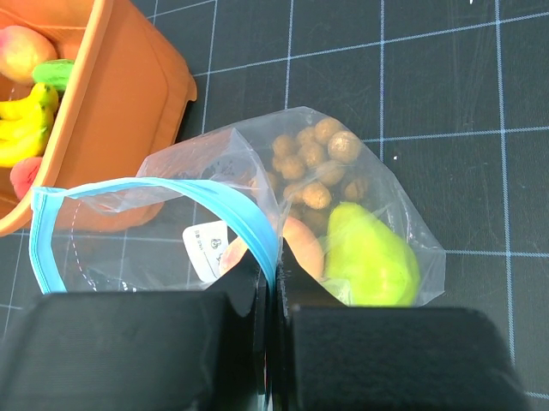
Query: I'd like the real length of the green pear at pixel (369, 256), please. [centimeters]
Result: approx. 9.2 centimeters
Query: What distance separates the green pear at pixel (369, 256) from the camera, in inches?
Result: approx. 10.7 inches
